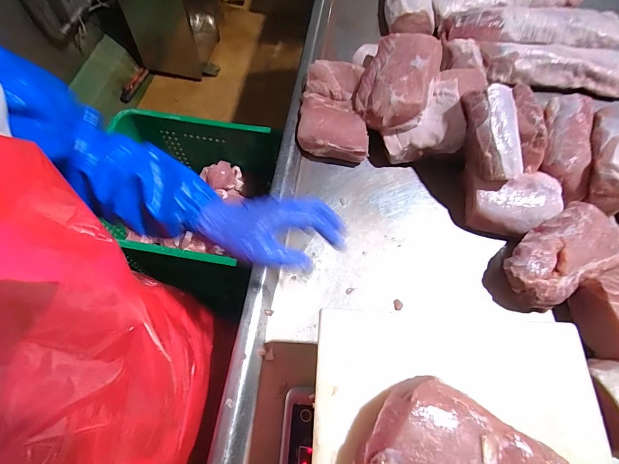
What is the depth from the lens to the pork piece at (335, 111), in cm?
67.8
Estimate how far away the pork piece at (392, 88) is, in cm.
62.1
